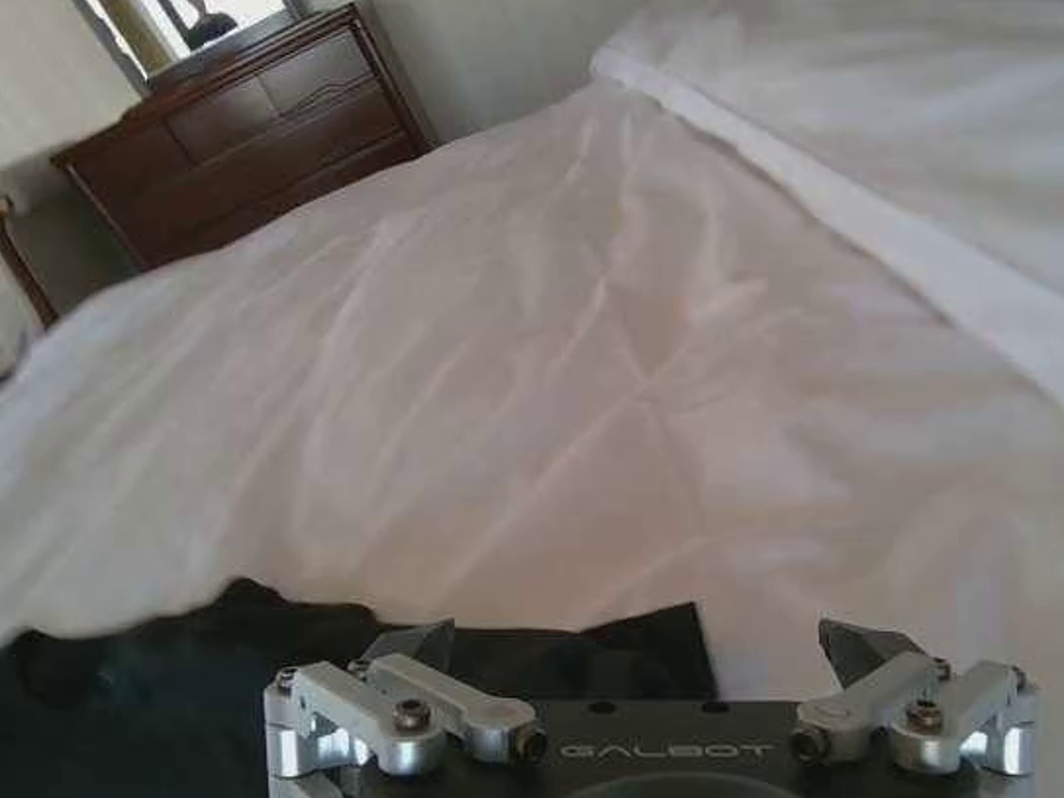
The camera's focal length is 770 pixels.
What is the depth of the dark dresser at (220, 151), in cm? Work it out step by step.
Real size ≈ 113.6 cm
Edges: (96, 208), (394, 72)
Apparent size = √((394 − 96)² + (208 − 72)²) = 328 px
Distance = focal length × real size ÷ apparent size = 770 × 113.6 ÷ 328 = 266.7 cm
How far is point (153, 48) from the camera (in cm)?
277.3
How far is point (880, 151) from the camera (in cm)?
44.9
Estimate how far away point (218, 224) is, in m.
2.717
